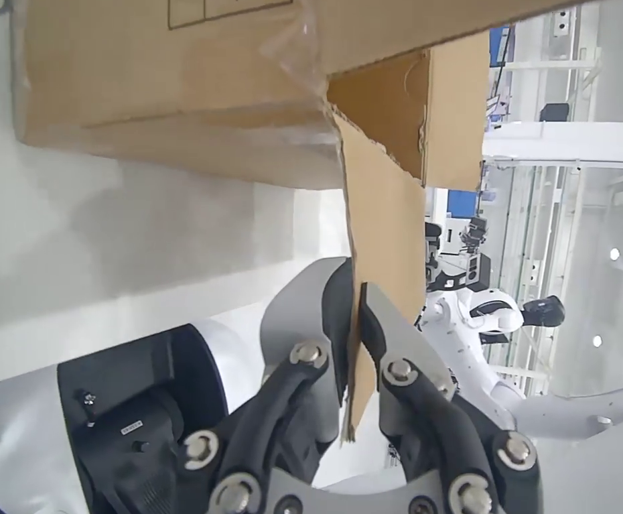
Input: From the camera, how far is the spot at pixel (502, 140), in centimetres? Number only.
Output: 472.4
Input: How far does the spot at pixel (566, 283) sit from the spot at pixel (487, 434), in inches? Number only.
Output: 281.7
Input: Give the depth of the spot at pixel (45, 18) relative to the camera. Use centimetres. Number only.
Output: 15.8
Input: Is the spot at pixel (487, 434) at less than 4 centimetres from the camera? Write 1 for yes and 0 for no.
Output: 0
